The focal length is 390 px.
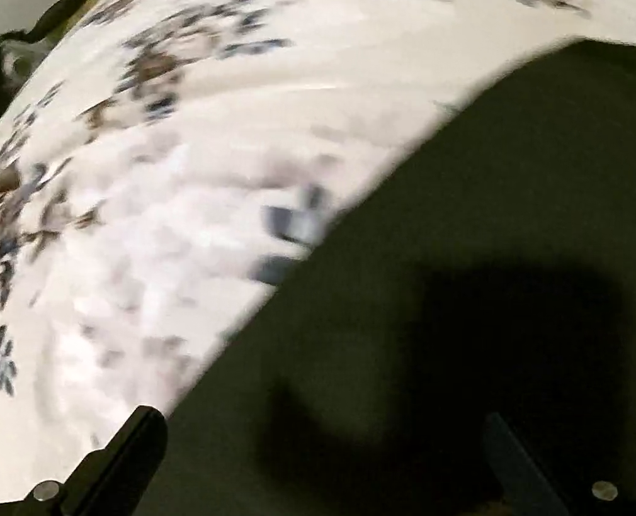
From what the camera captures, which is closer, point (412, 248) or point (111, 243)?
point (412, 248)

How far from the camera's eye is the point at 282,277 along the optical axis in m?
0.186

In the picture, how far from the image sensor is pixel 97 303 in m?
0.216

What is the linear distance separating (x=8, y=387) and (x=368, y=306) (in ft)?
0.903

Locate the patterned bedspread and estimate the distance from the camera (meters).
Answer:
[258, 133], 0.236 meters

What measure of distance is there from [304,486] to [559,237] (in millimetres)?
160

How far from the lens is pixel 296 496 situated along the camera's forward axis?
13.8 cm

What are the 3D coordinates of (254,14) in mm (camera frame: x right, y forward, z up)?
(-60, 305, 230)

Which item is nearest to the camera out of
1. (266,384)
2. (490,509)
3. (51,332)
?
(490,509)

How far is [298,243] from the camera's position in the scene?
194 millimetres

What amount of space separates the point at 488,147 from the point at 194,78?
0.225 meters

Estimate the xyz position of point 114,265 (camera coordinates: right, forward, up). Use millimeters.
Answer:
(-130, 224, -2)

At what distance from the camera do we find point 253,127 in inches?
9.40

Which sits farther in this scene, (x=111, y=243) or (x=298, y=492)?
(x=111, y=243)

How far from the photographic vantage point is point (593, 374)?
4.97 inches

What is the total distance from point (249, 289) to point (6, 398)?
225 millimetres

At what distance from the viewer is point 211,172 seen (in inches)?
9.11

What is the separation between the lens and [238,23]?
303 mm
